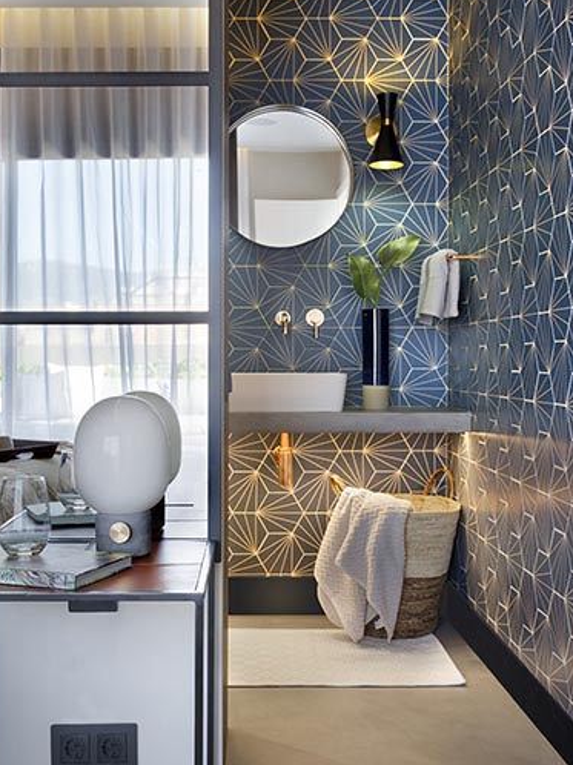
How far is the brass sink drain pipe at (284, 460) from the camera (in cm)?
387.1
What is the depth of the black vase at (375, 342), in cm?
386.7
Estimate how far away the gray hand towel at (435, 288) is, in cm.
371.5
